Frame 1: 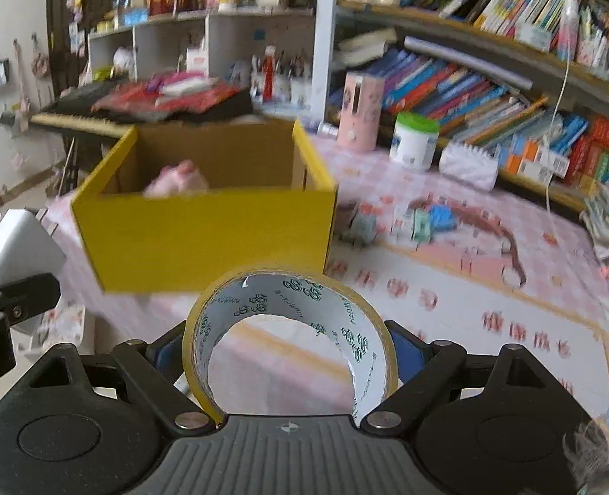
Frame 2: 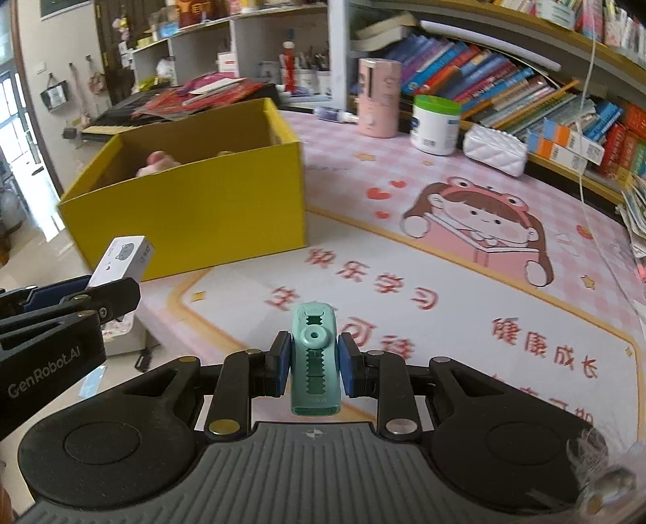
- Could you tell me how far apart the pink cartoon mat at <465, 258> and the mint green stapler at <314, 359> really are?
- 24.3 cm
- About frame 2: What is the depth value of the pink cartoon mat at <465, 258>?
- 29.9 cm
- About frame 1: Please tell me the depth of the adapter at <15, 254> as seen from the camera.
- 10.4 cm
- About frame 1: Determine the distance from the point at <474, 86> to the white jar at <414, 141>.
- 24.1 cm
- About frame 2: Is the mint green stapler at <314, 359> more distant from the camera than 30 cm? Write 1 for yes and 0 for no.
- 0
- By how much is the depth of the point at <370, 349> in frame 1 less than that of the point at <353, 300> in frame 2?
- 14.2 cm
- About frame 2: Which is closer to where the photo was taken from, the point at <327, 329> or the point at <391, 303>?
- the point at <327, 329>
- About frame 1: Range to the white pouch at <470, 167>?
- 57.2 cm
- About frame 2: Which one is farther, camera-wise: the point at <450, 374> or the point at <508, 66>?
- the point at <508, 66>
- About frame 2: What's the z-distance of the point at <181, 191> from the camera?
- 23.5 cm
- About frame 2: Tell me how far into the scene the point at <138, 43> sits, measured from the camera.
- 94.1 cm
